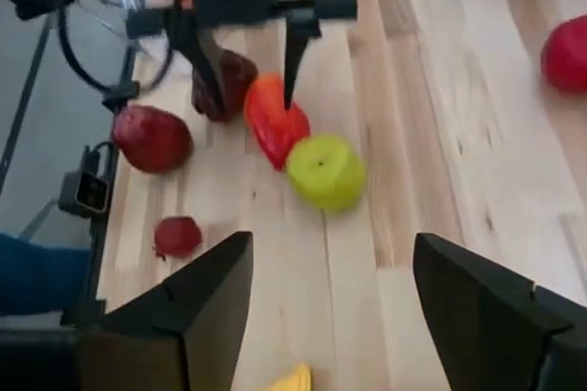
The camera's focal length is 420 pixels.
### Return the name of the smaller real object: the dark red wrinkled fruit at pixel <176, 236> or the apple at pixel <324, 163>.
the dark red wrinkled fruit

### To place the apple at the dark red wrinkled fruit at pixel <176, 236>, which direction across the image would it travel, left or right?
left

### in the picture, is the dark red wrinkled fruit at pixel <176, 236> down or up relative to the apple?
down

